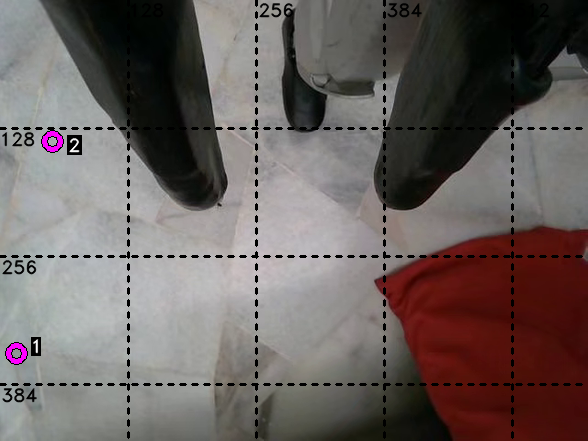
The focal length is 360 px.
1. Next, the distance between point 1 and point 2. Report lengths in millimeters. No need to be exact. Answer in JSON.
{"value_mm": 398}
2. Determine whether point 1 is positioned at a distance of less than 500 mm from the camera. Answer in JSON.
{"value": false}
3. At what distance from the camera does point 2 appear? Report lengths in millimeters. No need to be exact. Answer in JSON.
{"value_mm": 615}
